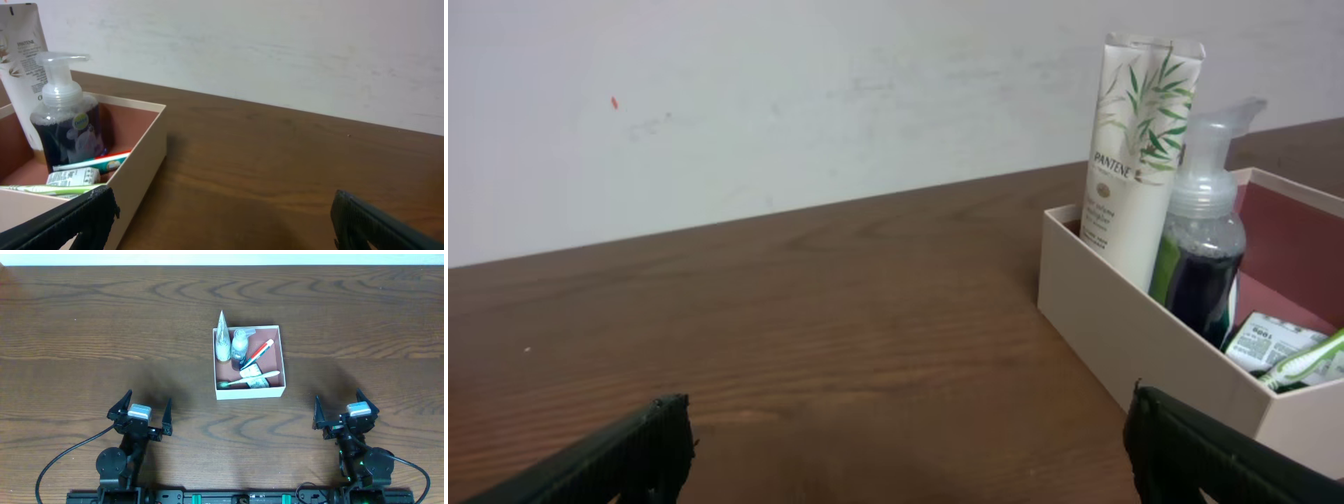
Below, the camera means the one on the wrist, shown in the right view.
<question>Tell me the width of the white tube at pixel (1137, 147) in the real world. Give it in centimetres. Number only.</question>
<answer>5.1</answer>
